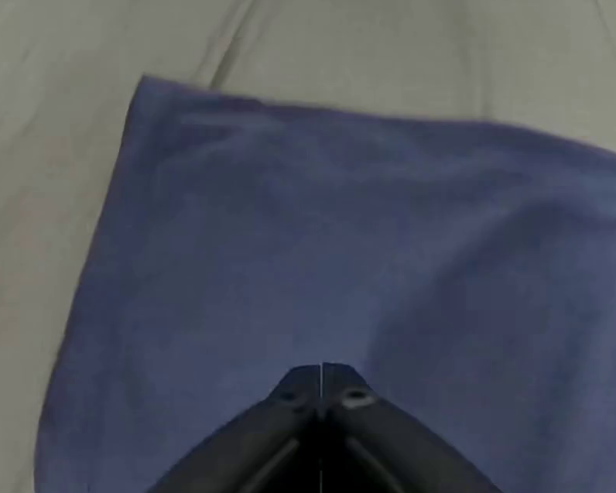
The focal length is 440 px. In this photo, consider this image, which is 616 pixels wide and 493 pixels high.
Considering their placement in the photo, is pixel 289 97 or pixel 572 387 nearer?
pixel 572 387

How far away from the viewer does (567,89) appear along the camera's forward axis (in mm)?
247

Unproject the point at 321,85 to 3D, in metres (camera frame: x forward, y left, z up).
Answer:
(0.220, -0.007, 0.084)

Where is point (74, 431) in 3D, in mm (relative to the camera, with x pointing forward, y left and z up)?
(137, 83, -68)

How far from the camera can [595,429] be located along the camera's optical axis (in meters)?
0.16

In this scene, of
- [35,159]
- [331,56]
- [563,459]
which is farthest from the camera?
[331,56]

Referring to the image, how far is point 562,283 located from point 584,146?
0.10 metres

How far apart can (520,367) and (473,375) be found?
0.02 meters

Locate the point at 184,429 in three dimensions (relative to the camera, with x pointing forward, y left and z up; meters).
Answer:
(0.144, 0.043, -0.065)

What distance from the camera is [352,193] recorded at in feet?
0.63

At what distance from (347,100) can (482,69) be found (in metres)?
0.10

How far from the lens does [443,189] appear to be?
20.0cm

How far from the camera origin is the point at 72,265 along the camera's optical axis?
164 mm

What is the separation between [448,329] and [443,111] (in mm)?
119

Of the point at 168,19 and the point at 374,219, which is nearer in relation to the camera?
the point at 374,219

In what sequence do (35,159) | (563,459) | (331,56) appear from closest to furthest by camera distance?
(563,459) < (35,159) < (331,56)

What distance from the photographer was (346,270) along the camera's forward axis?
177 mm

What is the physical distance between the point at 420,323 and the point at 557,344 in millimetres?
65

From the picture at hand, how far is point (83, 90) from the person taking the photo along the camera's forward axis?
0.667ft

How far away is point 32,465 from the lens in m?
0.13

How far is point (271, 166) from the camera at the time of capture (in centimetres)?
19.5

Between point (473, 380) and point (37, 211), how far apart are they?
0.642 ft

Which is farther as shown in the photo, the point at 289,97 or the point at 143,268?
the point at 289,97
